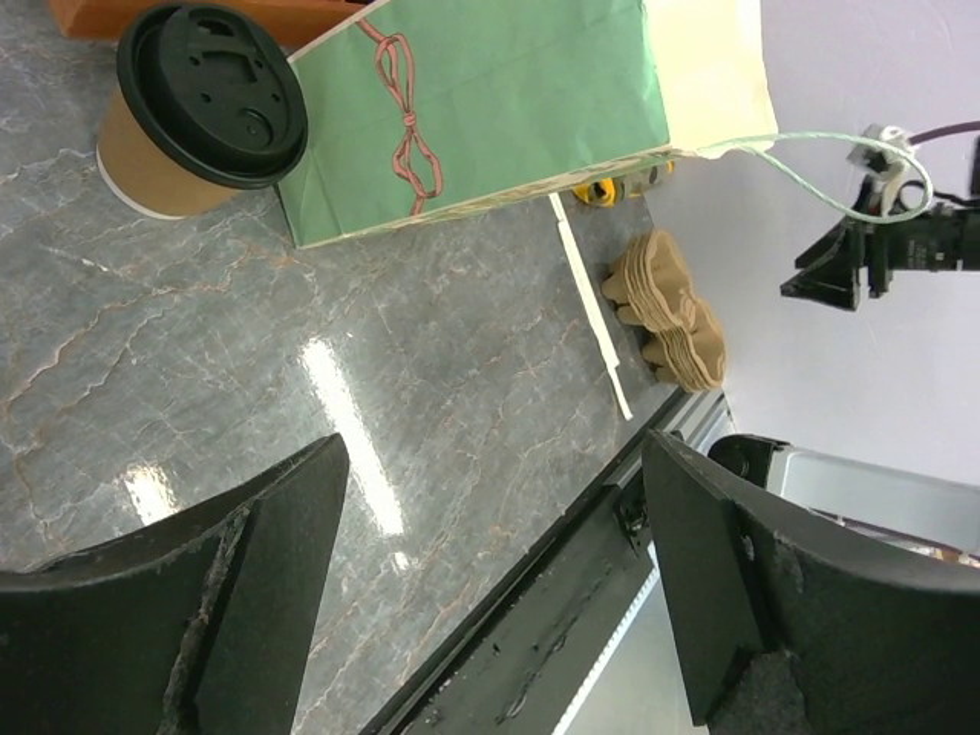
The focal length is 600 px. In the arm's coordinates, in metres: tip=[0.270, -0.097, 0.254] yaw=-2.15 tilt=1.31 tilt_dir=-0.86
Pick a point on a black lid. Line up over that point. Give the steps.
Black lid: pixel (209, 84)
Where the gripper would land: (151, 507)
Error right in the picture ≈ -0.041 m (measured parallel to the ground, though from here the point appears right of the landing spot)
Error up in the picture ≈ 0.179 m
Picture right, in the arm's axes = (cos(yaw), sin(yaw)) = (cos(-2.15), sin(-2.15)) = (-0.547, -0.837)
Picture up, in the arm's axes = (-sin(yaw), cos(yaw)) = (0.837, -0.547)
Move = error right * picture right + error up * picture up = -0.041 * (-0.547, -0.837) + 0.179 * (0.837, -0.547) = (0.172, -0.064) m
New position = tip + move = (0.270, -0.097) + (0.172, -0.064) = (0.442, -0.161) m
Length of the move = sqrt(0.172^2 + (-0.064)^2) = 0.184 m
Already lined up (within 0.02 m)? 0.184 >= 0.02, so no
